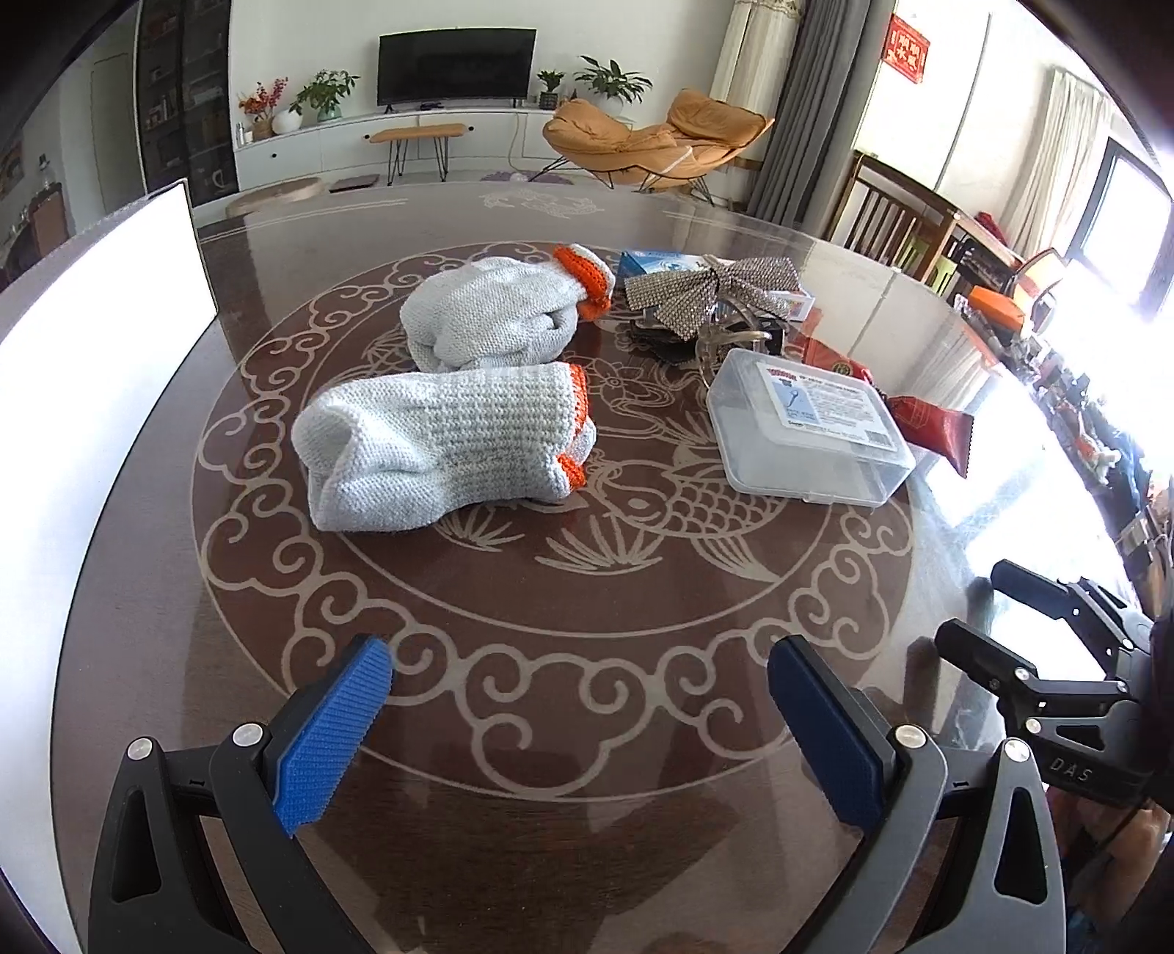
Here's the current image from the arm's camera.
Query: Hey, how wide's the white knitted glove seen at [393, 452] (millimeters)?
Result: roughly 47 mm
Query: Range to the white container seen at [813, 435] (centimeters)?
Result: roughly 17.2 cm
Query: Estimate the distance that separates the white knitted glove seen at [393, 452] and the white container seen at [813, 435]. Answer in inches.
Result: roughly 6.4 in
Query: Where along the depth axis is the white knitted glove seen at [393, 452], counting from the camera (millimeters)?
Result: roughly 126 mm
